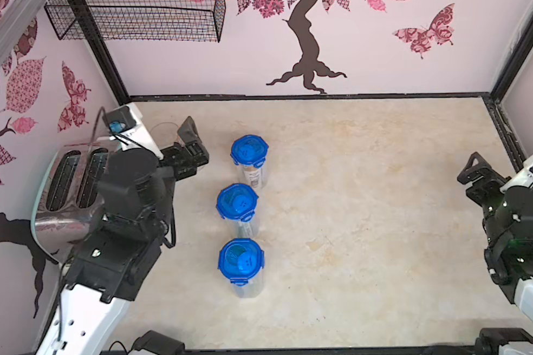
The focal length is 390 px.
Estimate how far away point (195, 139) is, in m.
0.598
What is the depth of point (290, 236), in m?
0.945
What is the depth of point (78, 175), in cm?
83.4
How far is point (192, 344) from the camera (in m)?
0.798
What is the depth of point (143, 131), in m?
0.557
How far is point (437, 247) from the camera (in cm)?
92.8
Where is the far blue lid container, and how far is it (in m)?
(251, 152), 0.922 m
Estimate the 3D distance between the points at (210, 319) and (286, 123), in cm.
56.8
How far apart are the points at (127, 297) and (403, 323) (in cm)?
59.5
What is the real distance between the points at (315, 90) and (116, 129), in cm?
81.4
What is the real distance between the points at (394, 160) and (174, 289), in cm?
64.7
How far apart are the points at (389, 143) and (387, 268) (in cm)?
36.5
